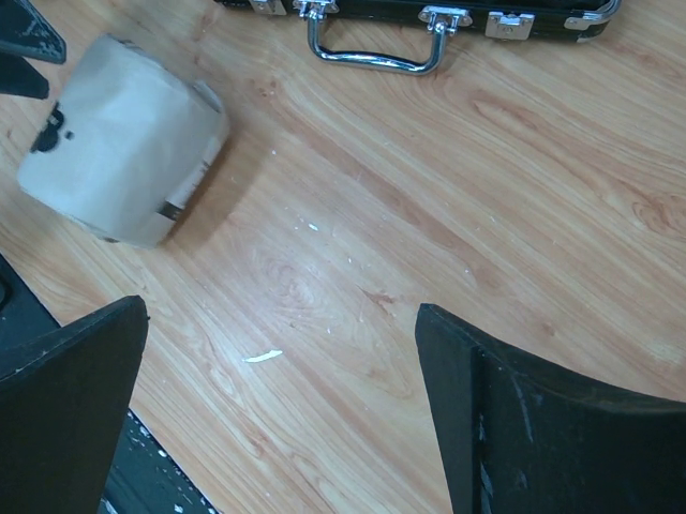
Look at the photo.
**Give the depth of the surface at column 534, row 246 relative to the camera. Give it in cm. Leave out the unit.**
32.5

**Distance from camera to the surface at column 598, row 368 minus distance to the surface at column 567, row 493: what is it, in cm? Leave out the unit.**
23.9

**Checking: how far is the tan roll @ column 122, row 138 from the surface at column 45, row 218, in cm? Leave out the unit.**
18.7

**Need depth of the tan roll @ column 122, row 138 from the camera. Give it in cm. Leave out the unit.**
27.8

**Which is closest to the camera between the surface at column 21, row 271 and the surface at column 164, row 186?**
surface at column 164, row 186

